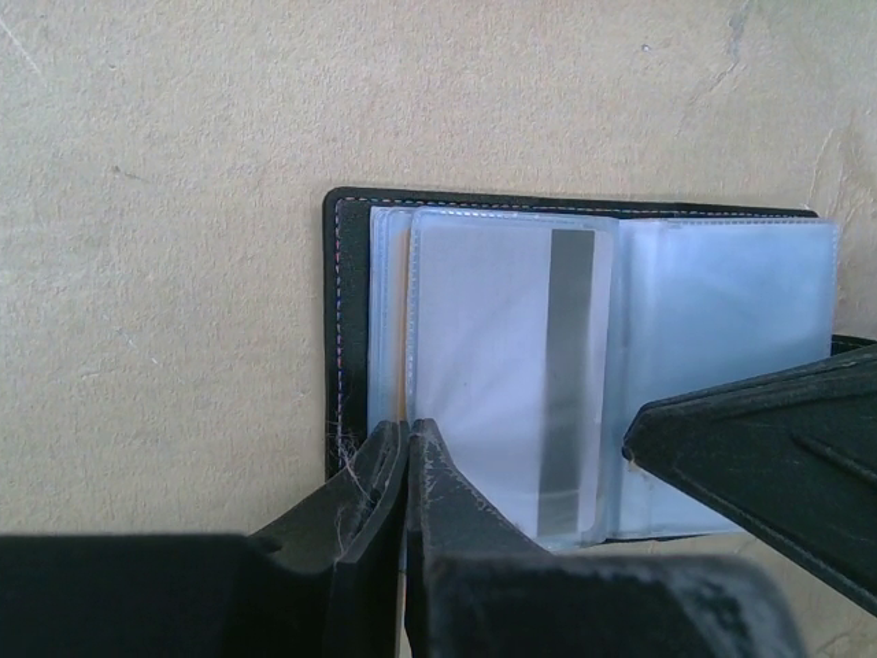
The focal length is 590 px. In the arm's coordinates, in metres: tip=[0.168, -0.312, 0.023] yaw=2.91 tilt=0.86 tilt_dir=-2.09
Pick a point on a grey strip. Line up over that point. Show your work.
Grey strip: at (570, 259)
Where the gripper would land: (396, 425)
Gap right in the picture ~ 0.043 m
Gap up in the picture ~ 0.044 m
Picture right, in the arm's axes = (cos(yaw), sin(yaw)) = (cos(2.91), sin(2.91)) = (-0.973, 0.230)
Picture up, in the arm's axes = (-sin(yaw), cos(yaw)) = (-0.230, -0.973)
Move = gap right * picture right + gap up * picture up = 0.043 * (-0.973, 0.230) + 0.044 * (-0.230, -0.973) = (-0.052, -0.033) m
Target = tip + move = (0.168, -0.312) + (-0.052, -0.033) = (0.116, -0.345) m
Distance to move = sqrt((-0.052)**2 + (-0.033)**2) = 0.062 m
Already lined up (within 0.02 m)? 0.062 >= 0.02, so no
